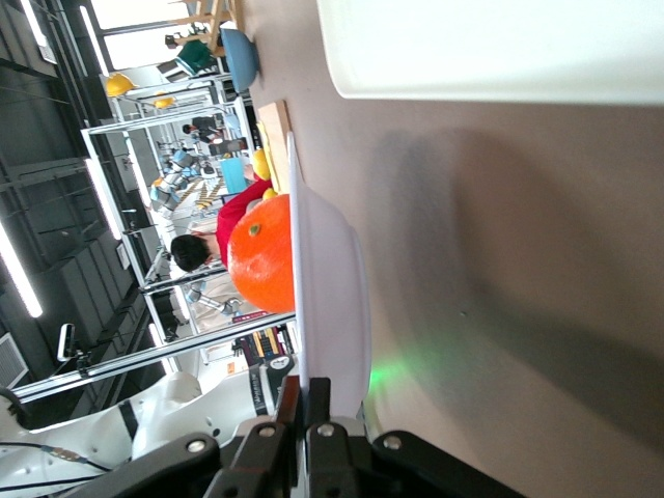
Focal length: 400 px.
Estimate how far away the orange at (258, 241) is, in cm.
27.3
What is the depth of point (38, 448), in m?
0.692
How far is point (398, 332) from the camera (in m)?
0.394
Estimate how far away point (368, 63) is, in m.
0.280
